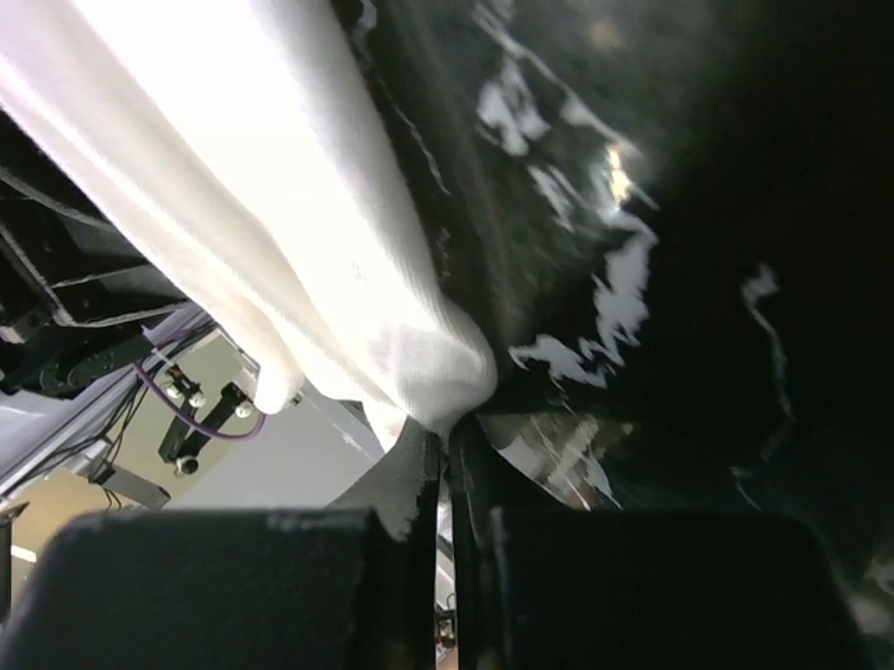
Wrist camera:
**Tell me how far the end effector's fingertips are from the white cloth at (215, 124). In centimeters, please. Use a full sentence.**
From the fingertips, the distance to the white cloth comes to 8.9 centimeters.

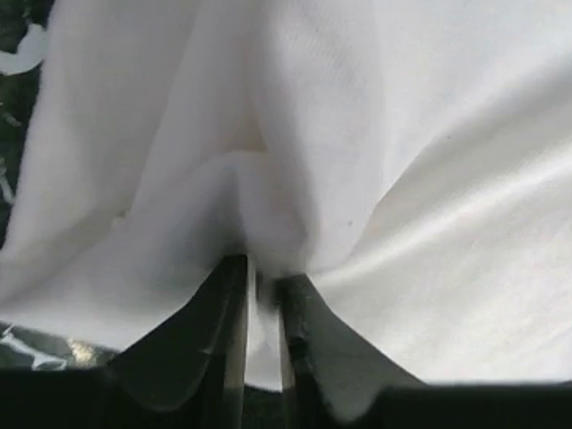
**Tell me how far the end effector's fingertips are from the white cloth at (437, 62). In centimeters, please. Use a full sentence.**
From the fingertips, the distance to the white cloth comes to 6.4 centimeters.

